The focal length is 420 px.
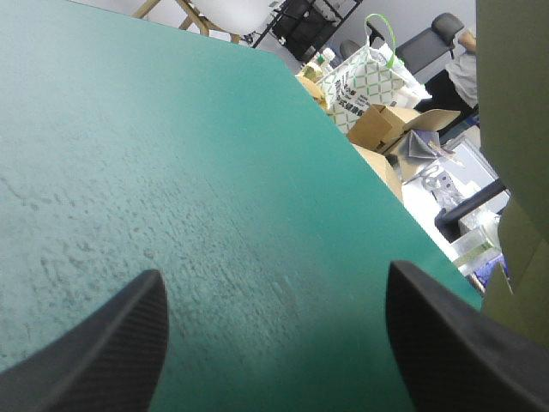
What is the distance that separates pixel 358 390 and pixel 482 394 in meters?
0.38

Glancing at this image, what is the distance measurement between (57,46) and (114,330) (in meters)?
0.46

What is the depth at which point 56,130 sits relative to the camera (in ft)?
1.25

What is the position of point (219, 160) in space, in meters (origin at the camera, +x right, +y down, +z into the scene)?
(-0.064, -0.029, 0.519)

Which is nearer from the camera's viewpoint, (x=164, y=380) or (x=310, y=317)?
(x=164, y=380)

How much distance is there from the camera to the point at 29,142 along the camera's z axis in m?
0.35

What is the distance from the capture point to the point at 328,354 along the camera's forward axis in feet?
1.37

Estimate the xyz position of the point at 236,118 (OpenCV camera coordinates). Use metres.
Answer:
(-0.051, -0.098, 0.626)

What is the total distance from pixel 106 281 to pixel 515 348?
0.29 m

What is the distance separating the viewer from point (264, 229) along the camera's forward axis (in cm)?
48.5

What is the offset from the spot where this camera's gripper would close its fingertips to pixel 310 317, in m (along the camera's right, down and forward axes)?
(0.038, 0.104, 0.316)

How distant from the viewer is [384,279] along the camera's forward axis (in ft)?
1.95

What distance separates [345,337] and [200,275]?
18.0cm

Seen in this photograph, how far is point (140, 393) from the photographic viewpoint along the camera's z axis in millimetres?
100

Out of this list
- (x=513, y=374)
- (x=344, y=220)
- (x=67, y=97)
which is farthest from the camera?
(x=344, y=220)

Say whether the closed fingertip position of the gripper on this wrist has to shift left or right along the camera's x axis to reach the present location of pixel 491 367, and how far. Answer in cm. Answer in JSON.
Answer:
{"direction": "right", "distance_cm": 3.6}

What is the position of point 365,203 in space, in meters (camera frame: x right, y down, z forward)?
(0.164, 0.033, 0.733)

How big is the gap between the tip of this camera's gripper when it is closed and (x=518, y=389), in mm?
68

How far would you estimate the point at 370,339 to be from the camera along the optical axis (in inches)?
18.87

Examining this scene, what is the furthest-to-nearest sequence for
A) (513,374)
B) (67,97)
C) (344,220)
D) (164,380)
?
(344,220) → (67,97) → (164,380) → (513,374)

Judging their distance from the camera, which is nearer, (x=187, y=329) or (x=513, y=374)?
(x=513, y=374)

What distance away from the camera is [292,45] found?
4932 mm

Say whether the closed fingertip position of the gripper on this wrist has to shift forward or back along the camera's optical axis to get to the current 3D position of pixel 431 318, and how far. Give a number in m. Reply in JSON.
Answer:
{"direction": "back", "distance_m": 0.031}

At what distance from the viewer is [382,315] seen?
529 millimetres

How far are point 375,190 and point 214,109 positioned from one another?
0.37 metres

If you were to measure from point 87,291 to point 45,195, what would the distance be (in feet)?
0.28

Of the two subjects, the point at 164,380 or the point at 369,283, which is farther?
the point at 369,283
